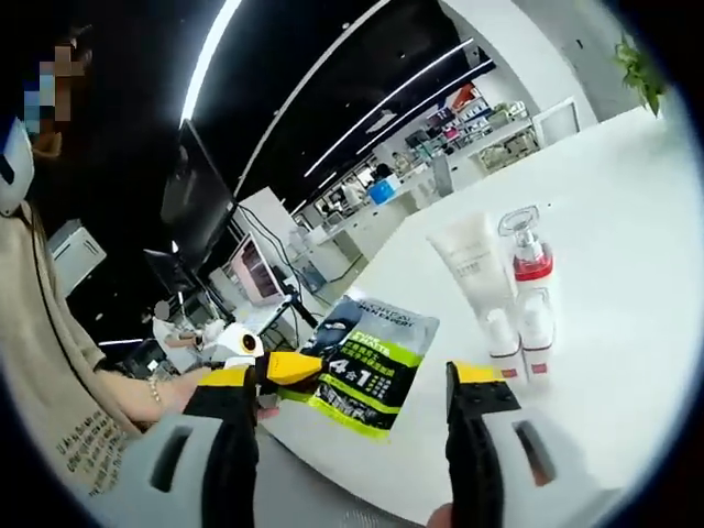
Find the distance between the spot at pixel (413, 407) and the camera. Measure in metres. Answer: about 0.251 m
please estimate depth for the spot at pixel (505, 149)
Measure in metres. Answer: about 2.921 m
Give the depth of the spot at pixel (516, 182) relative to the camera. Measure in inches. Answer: about 23.9 in
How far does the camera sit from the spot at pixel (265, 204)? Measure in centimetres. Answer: about 446.1 cm
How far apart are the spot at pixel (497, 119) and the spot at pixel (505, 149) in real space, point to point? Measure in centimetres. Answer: about 60.2 cm
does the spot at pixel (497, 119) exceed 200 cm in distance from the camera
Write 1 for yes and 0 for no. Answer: 1
